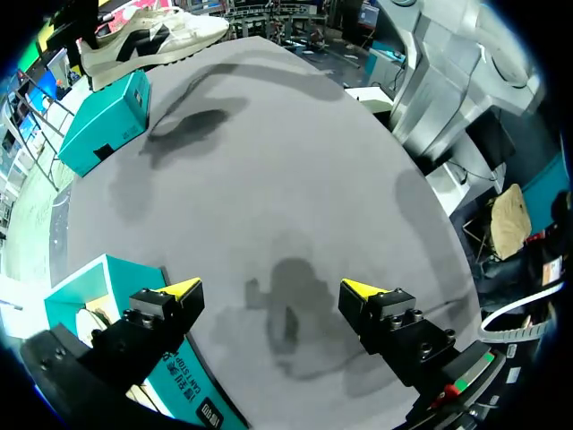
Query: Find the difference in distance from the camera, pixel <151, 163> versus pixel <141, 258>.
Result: about 78 millimeters
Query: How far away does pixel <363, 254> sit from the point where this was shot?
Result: about 307 millimeters
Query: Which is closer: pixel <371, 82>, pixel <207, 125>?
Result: pixel <207, 125>
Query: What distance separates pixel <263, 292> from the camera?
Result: about 281 millimeters
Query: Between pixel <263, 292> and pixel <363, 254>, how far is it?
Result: about 183 millimeters
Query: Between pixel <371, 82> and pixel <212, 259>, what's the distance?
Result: about 1443 millimeters
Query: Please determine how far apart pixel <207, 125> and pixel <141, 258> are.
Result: about 338 millimeters
